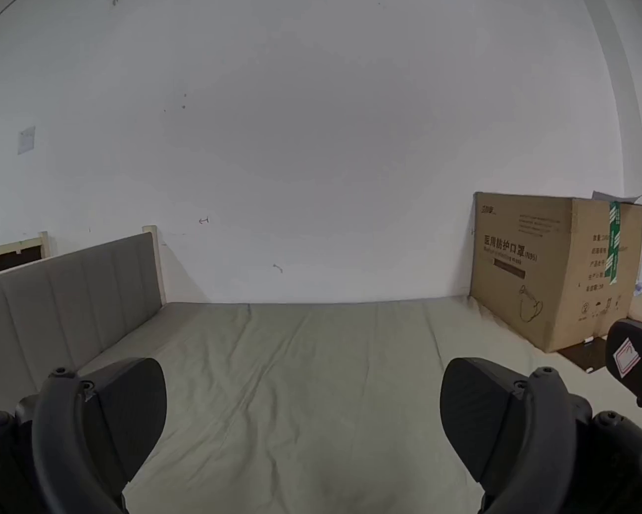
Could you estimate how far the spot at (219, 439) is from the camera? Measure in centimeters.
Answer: Depth: 48.5cm.
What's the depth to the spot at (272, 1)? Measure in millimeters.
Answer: About 956mm.
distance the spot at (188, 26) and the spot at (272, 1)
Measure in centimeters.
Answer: I'd say 43.7cm.
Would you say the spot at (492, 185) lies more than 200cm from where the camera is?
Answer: No
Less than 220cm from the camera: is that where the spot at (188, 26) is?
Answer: Yes
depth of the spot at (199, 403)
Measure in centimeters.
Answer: It's 58.6cm away.
